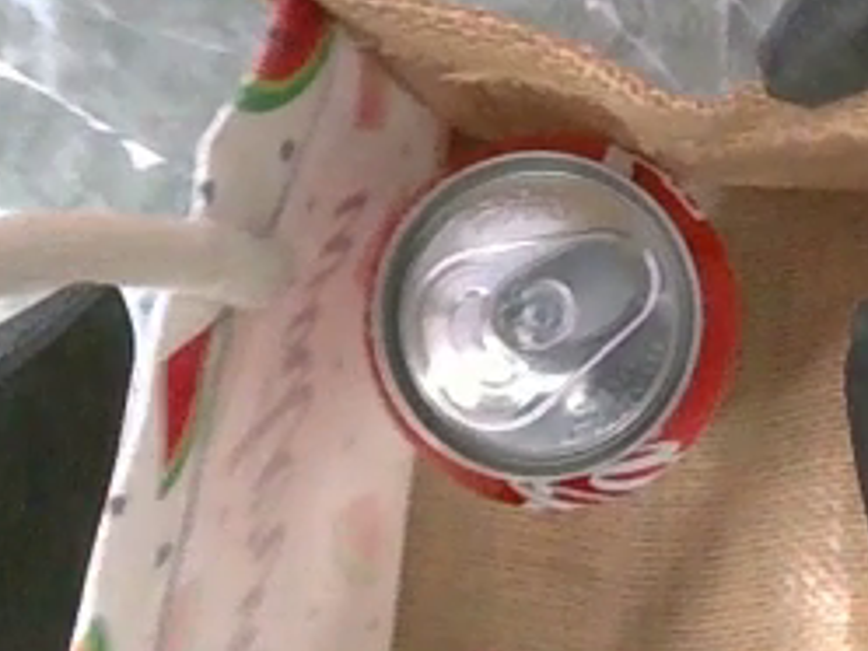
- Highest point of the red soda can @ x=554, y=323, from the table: 11.7 centimetres
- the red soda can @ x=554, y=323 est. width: 6.0 centimetres
